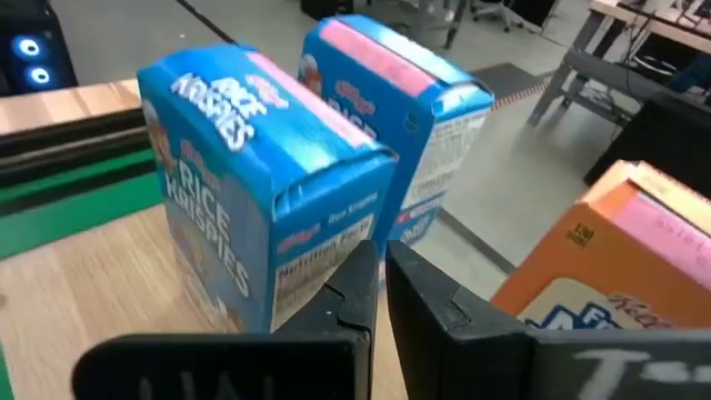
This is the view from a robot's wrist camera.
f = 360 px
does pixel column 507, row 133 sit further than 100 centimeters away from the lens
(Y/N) Y
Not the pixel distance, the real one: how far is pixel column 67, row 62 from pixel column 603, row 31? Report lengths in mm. Around 3106 millimeters.
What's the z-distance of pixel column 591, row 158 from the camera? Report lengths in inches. Close to 92.4 inches.
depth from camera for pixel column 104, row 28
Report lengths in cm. It's about 245.2 centimeters away.
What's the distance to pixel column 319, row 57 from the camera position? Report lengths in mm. That's 146 millimeters.
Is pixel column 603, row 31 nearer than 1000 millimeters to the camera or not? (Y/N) N
